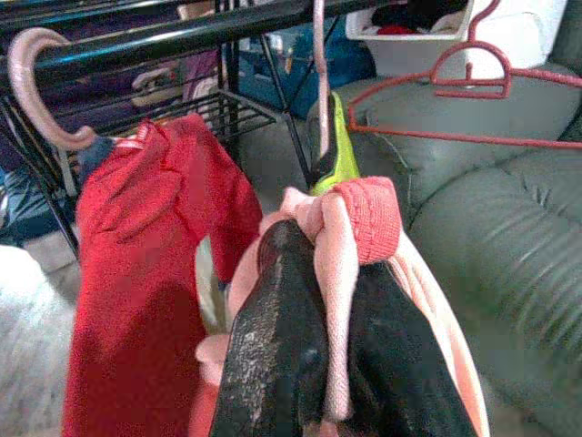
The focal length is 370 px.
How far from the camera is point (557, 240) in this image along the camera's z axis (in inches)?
21.70

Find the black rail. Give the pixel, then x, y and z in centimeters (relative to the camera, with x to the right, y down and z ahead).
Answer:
[182,35], at (-6.1, -9.9, 19.7)

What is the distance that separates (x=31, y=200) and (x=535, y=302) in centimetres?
134.0

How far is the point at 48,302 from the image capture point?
1014 mm

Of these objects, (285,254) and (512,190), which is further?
(512,190)

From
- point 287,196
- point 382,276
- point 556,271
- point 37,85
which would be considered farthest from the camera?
point 556,271

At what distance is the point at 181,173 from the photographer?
0.334 meters

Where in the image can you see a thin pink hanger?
[319,82]

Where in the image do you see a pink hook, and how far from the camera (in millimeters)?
[24, 86], 172 millimeters

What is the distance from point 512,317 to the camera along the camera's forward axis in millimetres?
566

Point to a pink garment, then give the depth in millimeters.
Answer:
(364, 214), 67 millimeters

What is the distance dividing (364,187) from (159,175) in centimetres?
28.1

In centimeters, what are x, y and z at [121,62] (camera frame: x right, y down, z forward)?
(-8.9, -8.1, 18.8)

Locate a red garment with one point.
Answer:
(150, 264)

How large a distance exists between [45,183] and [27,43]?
1.779ft

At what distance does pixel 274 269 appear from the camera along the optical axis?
68 millimetres

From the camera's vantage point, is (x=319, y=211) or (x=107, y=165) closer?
(x=319, y=211)

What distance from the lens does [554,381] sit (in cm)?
54.3

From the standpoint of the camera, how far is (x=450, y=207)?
641mm

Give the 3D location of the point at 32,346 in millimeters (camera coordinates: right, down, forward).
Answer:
(-652, 315, 908)

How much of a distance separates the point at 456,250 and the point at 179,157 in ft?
1.614

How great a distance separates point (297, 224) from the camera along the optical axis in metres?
0.086
